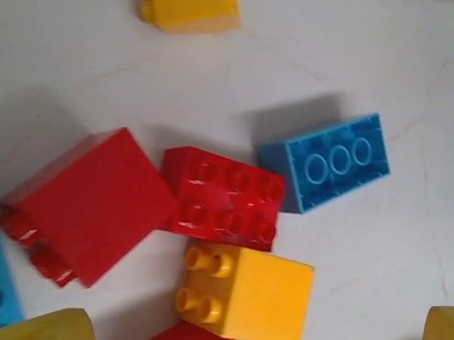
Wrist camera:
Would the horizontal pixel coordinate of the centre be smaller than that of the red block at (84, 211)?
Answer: No
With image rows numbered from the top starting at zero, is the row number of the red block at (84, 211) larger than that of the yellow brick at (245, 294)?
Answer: No
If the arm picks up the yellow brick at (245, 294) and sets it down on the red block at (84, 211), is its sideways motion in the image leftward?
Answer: Yes
